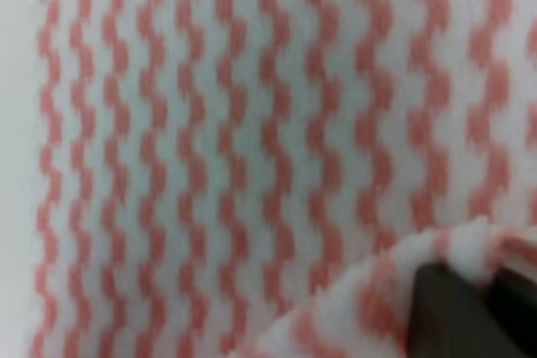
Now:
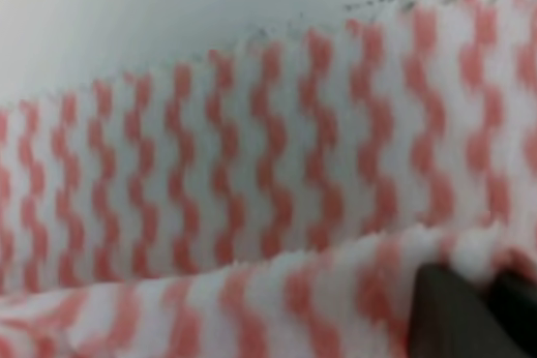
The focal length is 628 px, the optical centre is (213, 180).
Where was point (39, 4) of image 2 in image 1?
out of view
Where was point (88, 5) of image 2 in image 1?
out of view
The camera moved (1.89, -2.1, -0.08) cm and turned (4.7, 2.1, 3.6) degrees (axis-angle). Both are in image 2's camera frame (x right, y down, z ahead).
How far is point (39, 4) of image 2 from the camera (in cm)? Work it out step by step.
Same point in image 1: out of view, so can't triangulate
Depth by eye ≈ 23.2 cm
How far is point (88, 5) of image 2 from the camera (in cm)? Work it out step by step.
Same point in image 1: out of view, so can't triangulate
Depth by eye ≈ 22.3 cm
